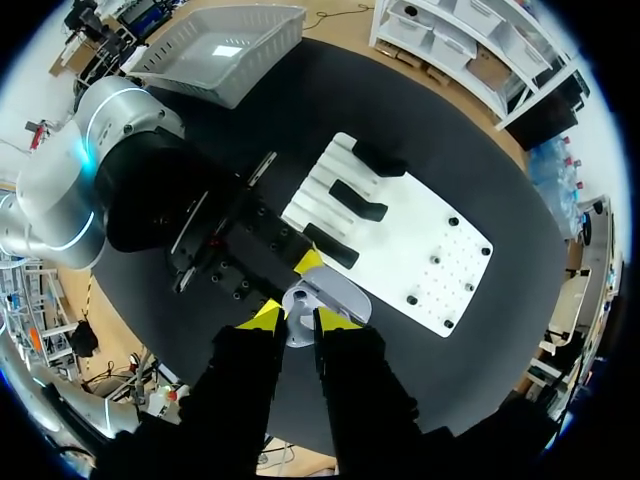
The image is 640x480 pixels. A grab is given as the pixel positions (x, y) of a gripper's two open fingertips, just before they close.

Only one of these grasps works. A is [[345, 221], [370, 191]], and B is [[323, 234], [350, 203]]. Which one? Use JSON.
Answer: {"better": "A", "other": "finger_hits_object"}

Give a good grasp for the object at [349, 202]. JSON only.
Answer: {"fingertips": [[345, 218], [363, 189]]}

